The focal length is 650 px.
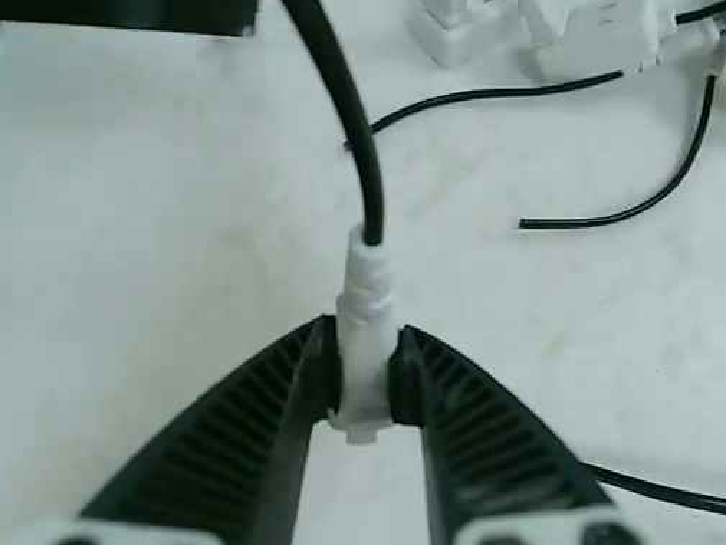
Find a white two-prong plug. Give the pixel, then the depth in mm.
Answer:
(363, 288), 120 mm

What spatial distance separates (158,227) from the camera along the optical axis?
0.885 feet

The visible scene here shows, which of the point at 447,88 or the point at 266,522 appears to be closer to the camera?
the point at 266,522

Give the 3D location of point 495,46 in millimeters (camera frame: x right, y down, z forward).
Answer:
(63, -108, 304)

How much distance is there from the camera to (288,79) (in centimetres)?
29.8

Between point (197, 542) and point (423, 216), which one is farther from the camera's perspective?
point (423, 216)

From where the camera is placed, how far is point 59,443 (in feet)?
0.780

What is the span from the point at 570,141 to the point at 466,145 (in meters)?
0.045

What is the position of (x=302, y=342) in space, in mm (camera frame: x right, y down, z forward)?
(-11, 13, 123)

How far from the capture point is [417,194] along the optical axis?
0.890 ft

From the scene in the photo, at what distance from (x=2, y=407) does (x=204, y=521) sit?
0.196 metres

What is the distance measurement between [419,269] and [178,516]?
181mm

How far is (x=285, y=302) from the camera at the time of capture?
25.4cm

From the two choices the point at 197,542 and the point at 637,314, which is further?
the point at 637,314

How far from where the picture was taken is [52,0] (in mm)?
137

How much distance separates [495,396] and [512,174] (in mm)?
181

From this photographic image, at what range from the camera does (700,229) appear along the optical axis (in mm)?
256

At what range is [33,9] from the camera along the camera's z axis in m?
0.134
